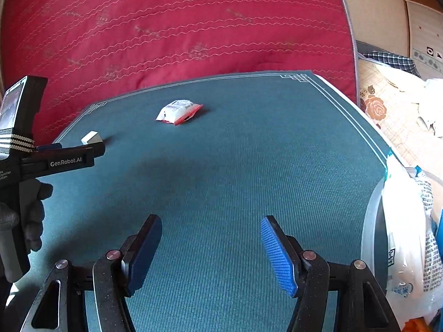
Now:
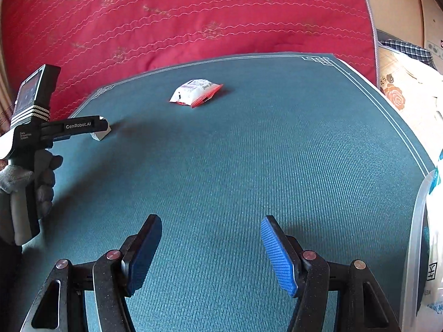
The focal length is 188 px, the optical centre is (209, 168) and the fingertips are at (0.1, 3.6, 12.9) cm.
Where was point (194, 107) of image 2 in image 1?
[177, 124]
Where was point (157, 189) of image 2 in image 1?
[150, 201]
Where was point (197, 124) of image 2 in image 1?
[182, 140]
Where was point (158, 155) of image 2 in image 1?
[149, 169]
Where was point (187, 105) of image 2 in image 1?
[171, 123]
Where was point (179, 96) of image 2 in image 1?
[164, 115]
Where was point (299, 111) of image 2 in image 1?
[277, 127]
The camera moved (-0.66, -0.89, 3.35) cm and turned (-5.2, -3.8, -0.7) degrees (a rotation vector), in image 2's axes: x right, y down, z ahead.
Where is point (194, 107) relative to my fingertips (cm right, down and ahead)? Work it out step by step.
Match in image 1: (177, 124)
Lens distortion: small
Without the rotation = (177, 124) rotated by (5.2, 3.8, 0.7) degrees = (190, 106)
Parallax in x = 190 - 194 = -4 px, too small to triangulate
Depth by eye ≈ 27.0 cm
Right of the camera ≈ -2.2 cm
Down from the camera ≈ -9.2 cm
Offset = (right, down, depth) - fingertips = (-2.2, -9.2, 27.0) - (0.1, 3.6, 12.9) = (-2.3, -12.8, 14.1) cm
Between the fingers? no
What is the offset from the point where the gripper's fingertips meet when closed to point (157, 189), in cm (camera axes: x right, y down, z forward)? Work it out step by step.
Match in image 1: (150, 201)
Lens distortion: small
Without the rotation = (150, 201) rotated by (5.2, 3.8, 0.7) degrees = (164, 183)
Parallax in x = 164 - 157 = 7 px, too small to triangulate
Depth by eye ≈ 18.6 cm
Right of the camera ≈ -5.4 cm
Down from the camera ≈ 2.2 cm
Offset = (right, down, depth) - fingertips = (-5.4, 2.2, 18.6) - (0.1, 3.6, 12.9) = (-5.5, -1.4, 5.7) cm
Between the fingers? no
